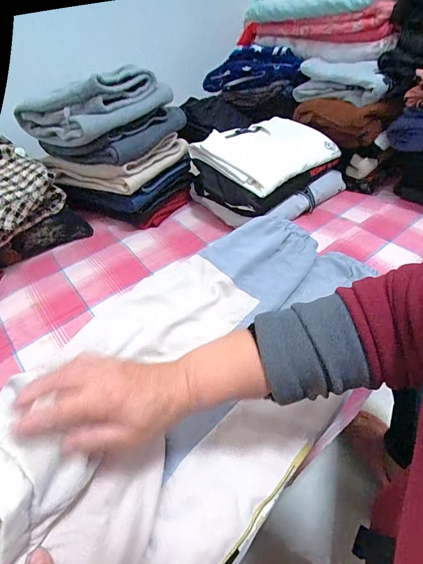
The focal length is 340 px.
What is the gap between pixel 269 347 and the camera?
1.005ft

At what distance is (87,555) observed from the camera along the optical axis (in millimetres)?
299

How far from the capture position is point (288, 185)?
0.748 m

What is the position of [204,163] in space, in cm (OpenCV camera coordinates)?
(-1.7, -28.1, 81.3)

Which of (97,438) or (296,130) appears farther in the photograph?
(296,130)

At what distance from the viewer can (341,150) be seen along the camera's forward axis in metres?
0.804

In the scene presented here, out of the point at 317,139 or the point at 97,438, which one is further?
the point at 317,139

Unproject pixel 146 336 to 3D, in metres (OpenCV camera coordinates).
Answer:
(-0.090, 0.076, 0.478)

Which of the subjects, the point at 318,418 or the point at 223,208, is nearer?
the point at 318,418

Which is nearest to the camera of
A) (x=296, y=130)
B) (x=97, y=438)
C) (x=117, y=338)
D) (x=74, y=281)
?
(x=97, y=438)

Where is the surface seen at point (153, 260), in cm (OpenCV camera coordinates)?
(-12.7, -4.8, 75.0)

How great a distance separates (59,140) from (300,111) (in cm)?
58.0

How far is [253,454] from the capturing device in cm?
39.8

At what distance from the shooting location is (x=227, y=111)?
112.3 cm

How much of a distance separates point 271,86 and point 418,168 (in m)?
0.457

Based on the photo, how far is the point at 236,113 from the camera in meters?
1.114

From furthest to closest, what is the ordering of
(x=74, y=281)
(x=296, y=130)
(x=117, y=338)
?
(x=296, y=130) > (x=74, y=281) > (x=117, y=338)

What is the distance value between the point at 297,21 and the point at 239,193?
558mm

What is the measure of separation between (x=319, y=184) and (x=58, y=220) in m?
0.603

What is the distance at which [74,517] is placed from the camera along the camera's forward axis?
313 millimetres

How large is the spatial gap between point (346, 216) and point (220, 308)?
1.473ft

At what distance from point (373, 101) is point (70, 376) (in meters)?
0.794

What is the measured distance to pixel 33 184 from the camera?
698mm
